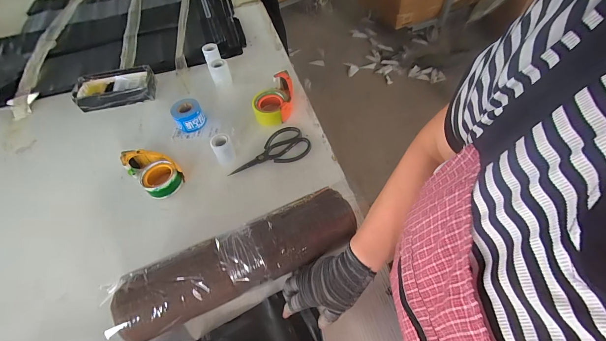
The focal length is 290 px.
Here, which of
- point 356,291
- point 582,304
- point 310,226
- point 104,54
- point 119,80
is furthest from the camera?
point 104,54

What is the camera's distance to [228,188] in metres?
0.671

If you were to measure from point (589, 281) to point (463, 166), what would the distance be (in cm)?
11.8

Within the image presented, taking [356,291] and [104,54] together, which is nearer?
[356,291]

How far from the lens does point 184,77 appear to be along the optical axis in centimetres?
95.8

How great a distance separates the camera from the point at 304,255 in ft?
1.630

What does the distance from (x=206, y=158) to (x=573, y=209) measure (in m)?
0.703

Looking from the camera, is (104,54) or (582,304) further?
(104,54)

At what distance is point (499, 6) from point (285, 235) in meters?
2.647

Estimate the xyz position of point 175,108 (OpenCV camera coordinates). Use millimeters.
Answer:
(-350, -169, 787)

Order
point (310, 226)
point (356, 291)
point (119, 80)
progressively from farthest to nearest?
point (119, 80) > point (310, 226) > point (356, 291)

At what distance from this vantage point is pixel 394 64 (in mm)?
2341

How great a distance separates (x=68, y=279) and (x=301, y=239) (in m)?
0.523

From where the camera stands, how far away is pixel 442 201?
267mm

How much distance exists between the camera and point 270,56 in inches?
39.71

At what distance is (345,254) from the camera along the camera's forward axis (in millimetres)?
453

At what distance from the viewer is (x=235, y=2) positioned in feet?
4.080

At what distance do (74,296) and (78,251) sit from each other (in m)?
0.098

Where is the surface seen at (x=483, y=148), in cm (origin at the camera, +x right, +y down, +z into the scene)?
(15.0, -1.8, 23.8)

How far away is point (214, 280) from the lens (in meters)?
0.454

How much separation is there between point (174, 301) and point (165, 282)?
3.3cm

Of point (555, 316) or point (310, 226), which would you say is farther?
point (310, 226)

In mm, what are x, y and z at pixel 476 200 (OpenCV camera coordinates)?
(141, 24, 232)
